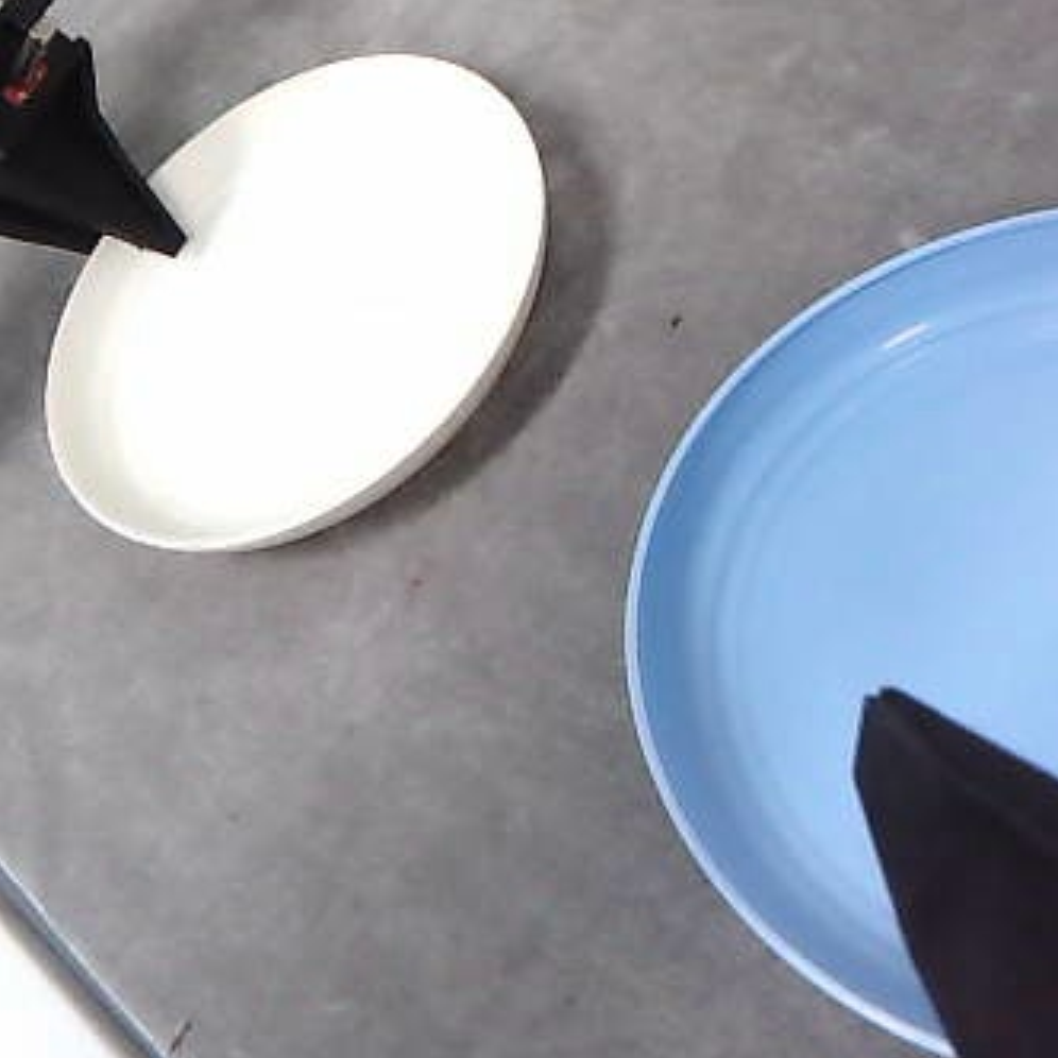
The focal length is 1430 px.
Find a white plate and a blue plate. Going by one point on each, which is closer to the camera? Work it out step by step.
White plate: at (250, 384), depth ≈ 49.7 cm
Blue plate: at (1008, 485), depth ≈ 33.9 cm
Depths: 33.9 < 49.7
Closer: blue plate
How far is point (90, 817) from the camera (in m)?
0.448
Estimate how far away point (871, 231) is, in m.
0.400
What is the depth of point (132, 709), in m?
0.462
